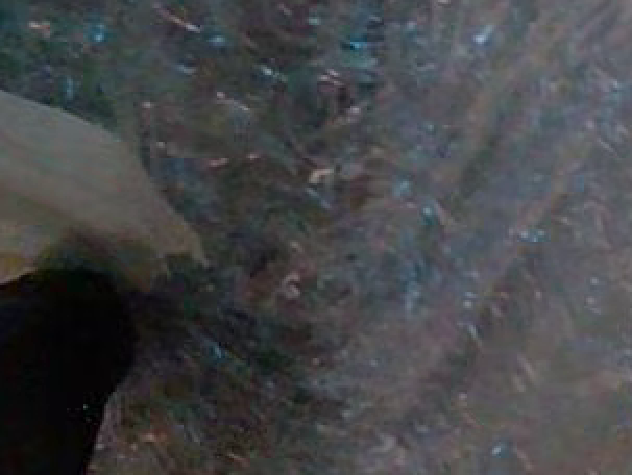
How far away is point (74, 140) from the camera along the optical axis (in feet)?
0.274

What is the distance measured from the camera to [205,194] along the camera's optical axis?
0.085m

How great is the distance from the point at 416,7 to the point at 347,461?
5.9 cm

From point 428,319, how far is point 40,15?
2.23 inches

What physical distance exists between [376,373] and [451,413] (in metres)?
0.023

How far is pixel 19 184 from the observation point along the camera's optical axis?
0.289 feet

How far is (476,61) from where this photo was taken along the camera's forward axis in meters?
0.087

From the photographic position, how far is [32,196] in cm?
8.9

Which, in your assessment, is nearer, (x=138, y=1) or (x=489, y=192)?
(x=138, y=1)

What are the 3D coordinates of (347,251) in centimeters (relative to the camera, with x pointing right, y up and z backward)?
(0.3, -0.2, -9.0)

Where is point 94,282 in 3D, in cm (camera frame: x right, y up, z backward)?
(-2.4, -0.5, -9.2)

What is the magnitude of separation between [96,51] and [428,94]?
0.032m

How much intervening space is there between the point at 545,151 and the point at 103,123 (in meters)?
0.054

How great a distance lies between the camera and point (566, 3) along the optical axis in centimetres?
9.2

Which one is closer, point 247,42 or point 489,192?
point 247,42

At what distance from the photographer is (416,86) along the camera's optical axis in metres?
0.082

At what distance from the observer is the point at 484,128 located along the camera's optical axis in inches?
3.69

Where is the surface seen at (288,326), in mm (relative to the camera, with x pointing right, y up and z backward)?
(-3, -10, -94)

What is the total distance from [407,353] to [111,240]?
39 mm

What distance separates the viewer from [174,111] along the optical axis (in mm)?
81
